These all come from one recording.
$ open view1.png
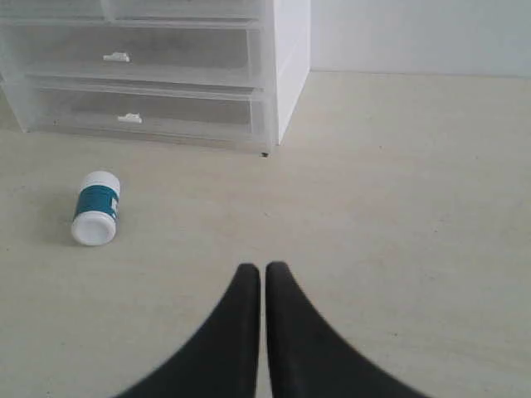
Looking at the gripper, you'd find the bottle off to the left in this shot.
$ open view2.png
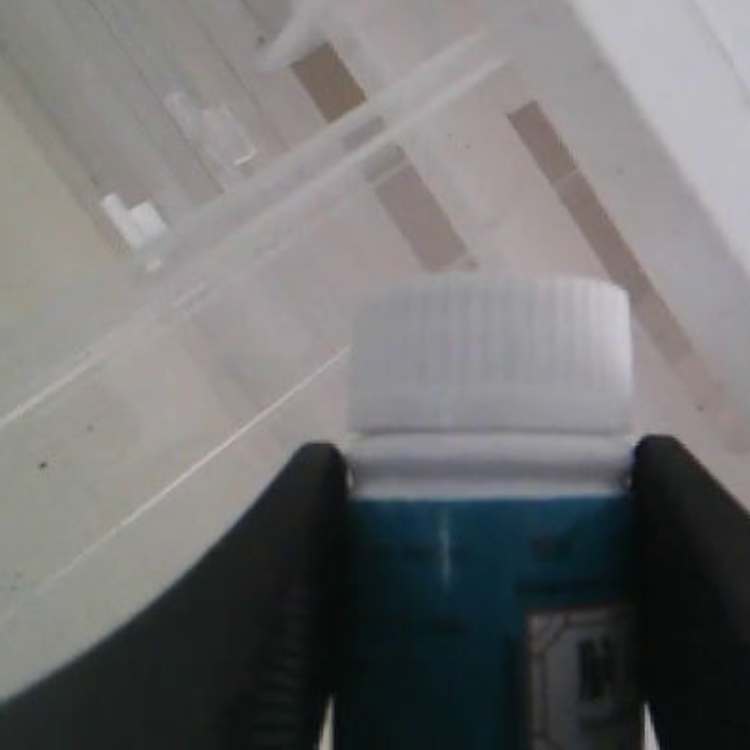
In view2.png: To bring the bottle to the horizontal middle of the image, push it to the left.
